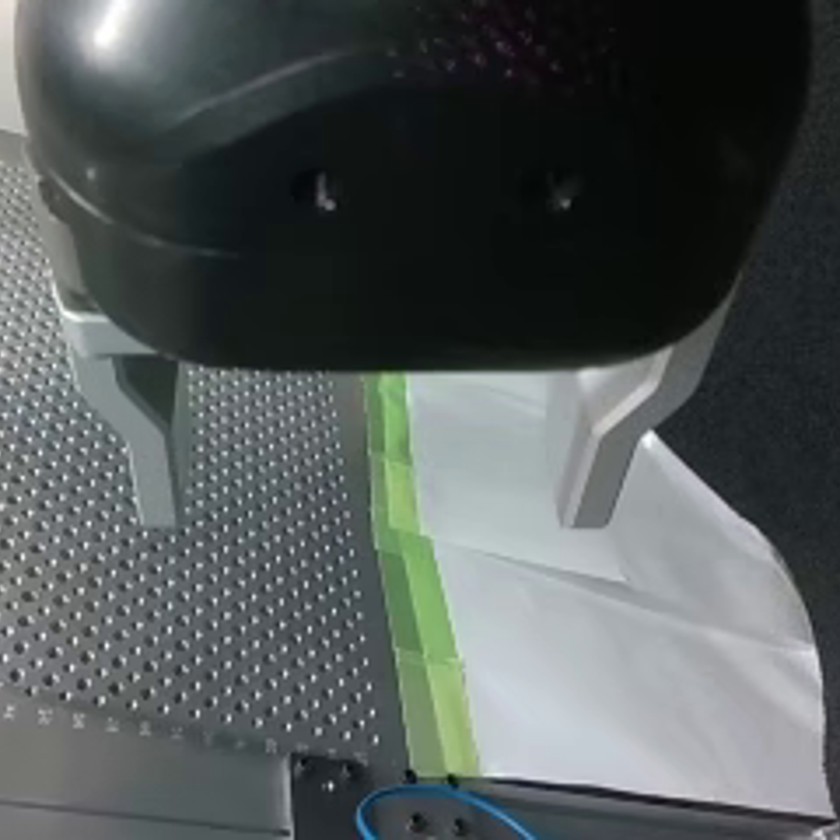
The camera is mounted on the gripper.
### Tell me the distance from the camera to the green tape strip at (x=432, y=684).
about 73.8 cm

